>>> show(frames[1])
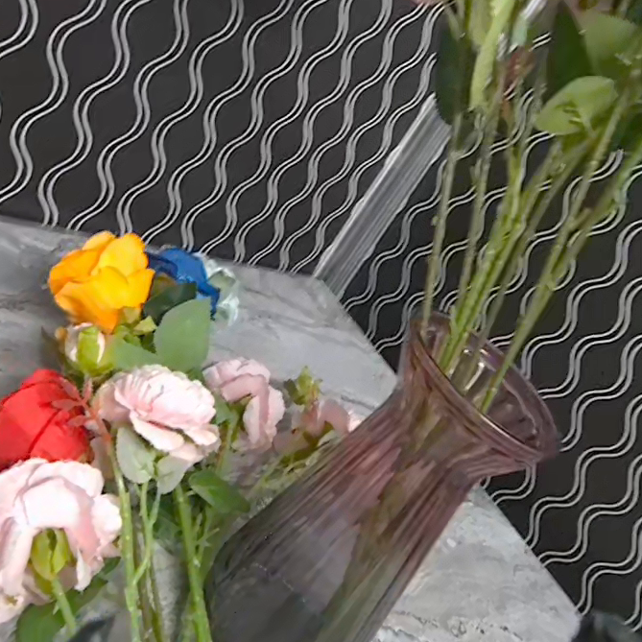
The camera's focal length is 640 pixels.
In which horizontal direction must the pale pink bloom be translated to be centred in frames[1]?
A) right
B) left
A)
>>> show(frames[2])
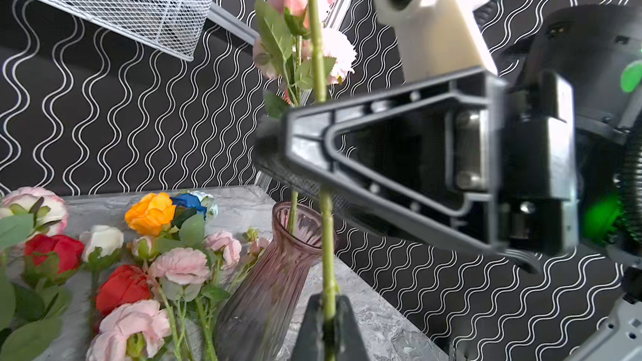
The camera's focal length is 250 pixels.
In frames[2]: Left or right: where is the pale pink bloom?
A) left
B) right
A)
